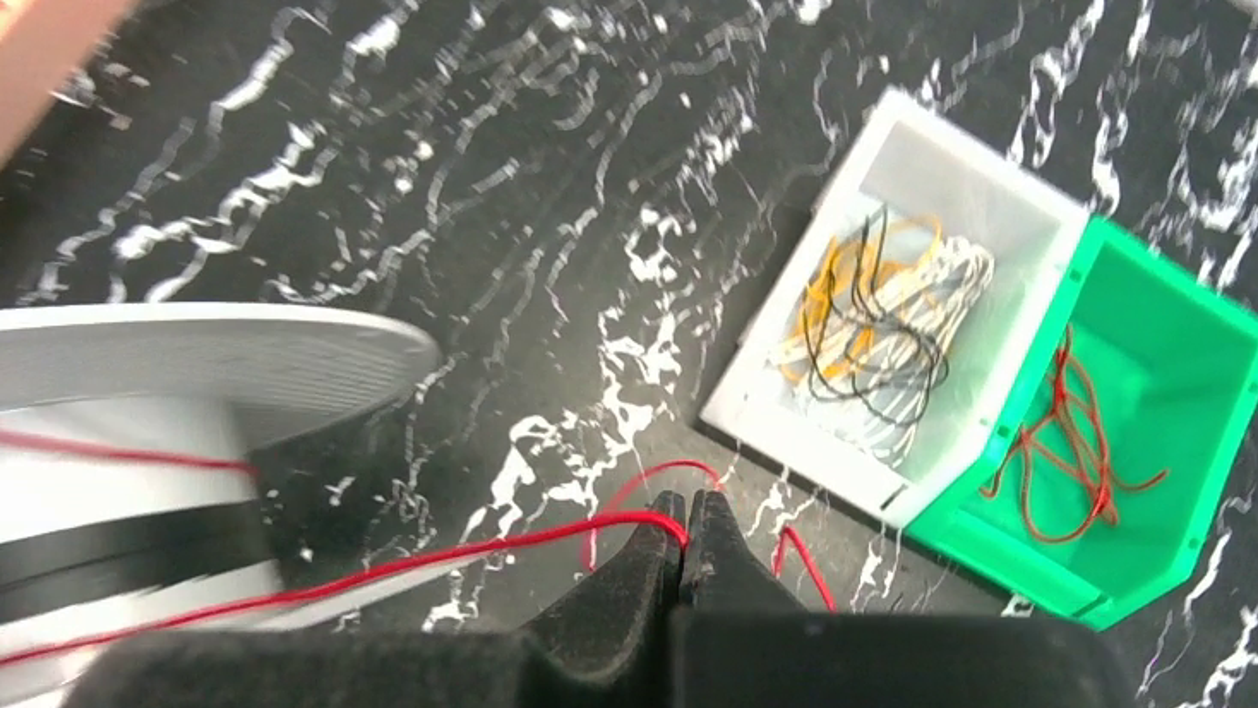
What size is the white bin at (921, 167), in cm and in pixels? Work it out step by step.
Real size ≈ 18.7 cm
Edges: (812, 482), (996, 153)
Size in pixels = √((996 − 812)² + (482 − 153)²) = 377 px
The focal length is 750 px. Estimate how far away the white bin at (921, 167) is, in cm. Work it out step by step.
Distance = focal length × real size / size in pixels = 750 × 18.7 / 377 = 37.2 cm
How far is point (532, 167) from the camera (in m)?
0.406
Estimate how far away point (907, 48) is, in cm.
45.2
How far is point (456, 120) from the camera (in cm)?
40.2
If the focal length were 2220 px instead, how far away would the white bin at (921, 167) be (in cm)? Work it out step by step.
Distance = focal length × real size / size in pixels = 2220 × 18.7 / 377 = 110.1 cm
